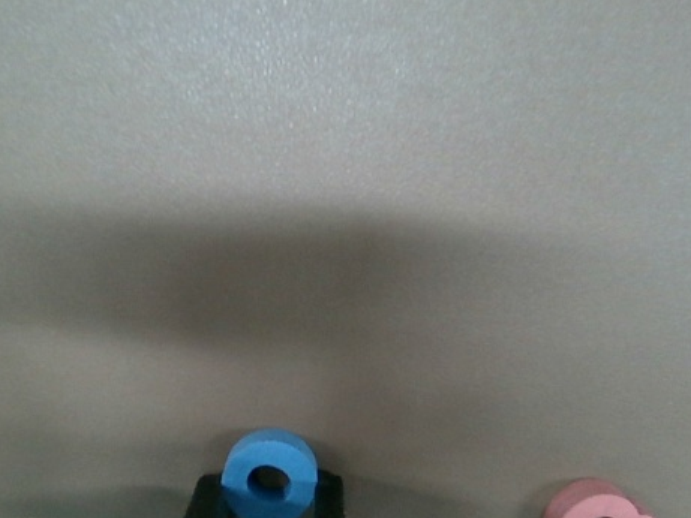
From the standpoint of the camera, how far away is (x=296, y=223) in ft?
0.464

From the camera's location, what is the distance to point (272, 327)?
145 millimetres

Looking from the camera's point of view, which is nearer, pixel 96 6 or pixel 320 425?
pixel 96 6

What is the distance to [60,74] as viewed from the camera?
13.0 cm

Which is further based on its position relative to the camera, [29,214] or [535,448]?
[535,448]

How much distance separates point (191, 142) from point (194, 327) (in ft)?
0.147

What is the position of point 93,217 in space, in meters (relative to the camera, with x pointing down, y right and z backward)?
(-0.010, -0.061, -0.136)

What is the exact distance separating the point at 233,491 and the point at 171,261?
2.40 inches

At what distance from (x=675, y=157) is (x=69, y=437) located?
6.60 inches

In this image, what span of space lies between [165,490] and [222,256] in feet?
0.214

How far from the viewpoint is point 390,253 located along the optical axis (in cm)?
14.5

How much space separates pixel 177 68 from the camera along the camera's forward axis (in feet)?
0.436

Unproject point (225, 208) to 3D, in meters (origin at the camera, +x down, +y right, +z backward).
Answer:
(-0.012, -0.029, -0.139)

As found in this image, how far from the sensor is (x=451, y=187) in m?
0.144

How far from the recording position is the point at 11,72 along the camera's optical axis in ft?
0.424

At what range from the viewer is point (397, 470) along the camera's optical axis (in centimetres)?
15.5

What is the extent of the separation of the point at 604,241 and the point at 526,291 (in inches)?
0.89

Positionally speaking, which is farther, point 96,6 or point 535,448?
point 535,448

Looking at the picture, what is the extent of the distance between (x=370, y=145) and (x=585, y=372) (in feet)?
0.268

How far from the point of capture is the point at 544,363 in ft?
0.504

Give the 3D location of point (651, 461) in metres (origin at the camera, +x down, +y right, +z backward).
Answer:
(0.056, 0.084, -0.162)
